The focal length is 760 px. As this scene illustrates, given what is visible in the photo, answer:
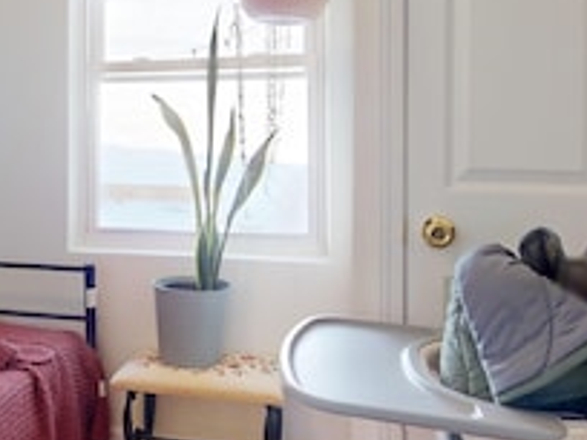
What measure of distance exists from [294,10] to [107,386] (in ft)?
4.83

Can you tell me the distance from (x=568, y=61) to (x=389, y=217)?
497mm

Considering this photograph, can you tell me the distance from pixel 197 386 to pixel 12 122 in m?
1.33

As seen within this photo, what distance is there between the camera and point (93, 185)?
2.96 metres

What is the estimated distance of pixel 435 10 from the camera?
1.82 meters

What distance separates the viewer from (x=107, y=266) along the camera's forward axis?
2.87 metres

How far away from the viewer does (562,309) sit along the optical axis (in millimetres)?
1141

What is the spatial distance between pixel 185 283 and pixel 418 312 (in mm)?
1129

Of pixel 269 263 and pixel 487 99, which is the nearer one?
pixel 487 99

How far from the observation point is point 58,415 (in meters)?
2.33

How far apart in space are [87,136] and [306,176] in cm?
88

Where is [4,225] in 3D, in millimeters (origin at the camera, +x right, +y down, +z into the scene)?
(-1176, 25, 2925)

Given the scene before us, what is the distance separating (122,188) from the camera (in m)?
2.94

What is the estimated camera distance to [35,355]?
2.34 meters

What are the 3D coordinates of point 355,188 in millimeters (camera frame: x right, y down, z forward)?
(131, -70, 1850)

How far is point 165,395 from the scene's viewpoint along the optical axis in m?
2.67

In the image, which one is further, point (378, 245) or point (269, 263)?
point (269, 263)

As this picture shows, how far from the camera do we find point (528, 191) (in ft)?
5.88

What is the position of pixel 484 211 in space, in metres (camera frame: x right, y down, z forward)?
(0.41, -0.01, 1.80)

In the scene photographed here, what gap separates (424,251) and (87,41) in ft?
5.79
